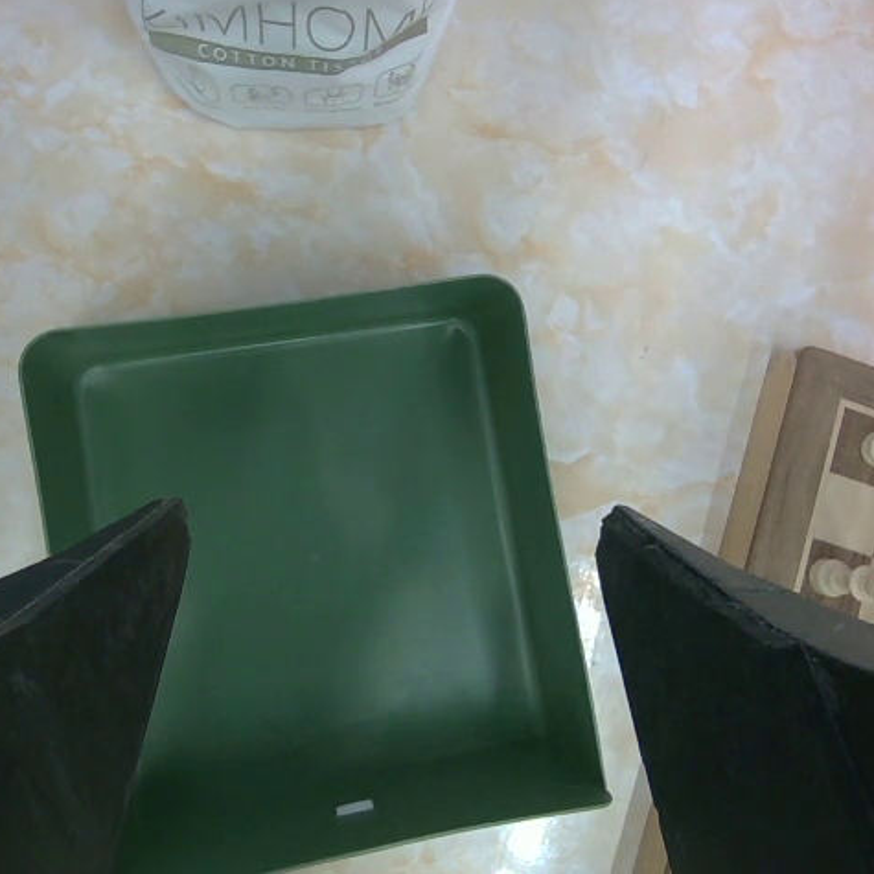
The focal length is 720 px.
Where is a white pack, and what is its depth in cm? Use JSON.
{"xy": [260, 59], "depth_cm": 26.4}
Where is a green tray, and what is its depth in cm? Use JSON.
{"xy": [376, 689], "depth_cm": 30.8}
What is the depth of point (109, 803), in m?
0.11
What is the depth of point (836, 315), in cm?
35.1
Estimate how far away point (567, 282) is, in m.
0.33
